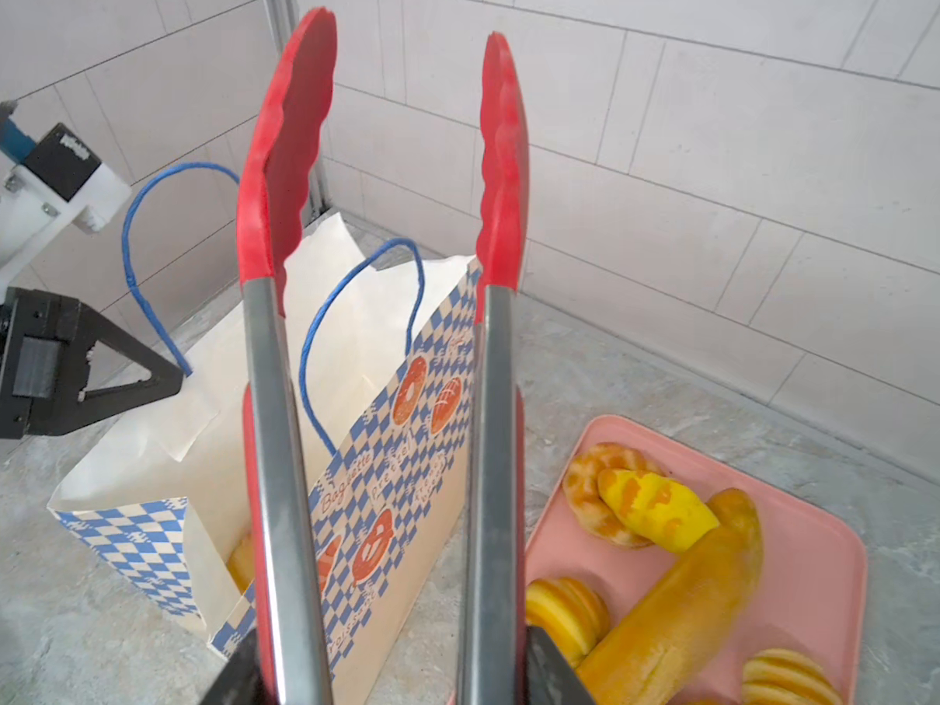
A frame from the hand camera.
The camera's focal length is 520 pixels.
If the gripper's fingertips can travel only 55 cm, is the paper bag at (385, 422) out of reach? (Y/N) Answer: N
Which way must the baguette move to reach the paper bag at (385, 422), left or right? Answer: left
in the photo, does the baguette have to go down or up to get to the paper bag at (385, 422)? Answer: up
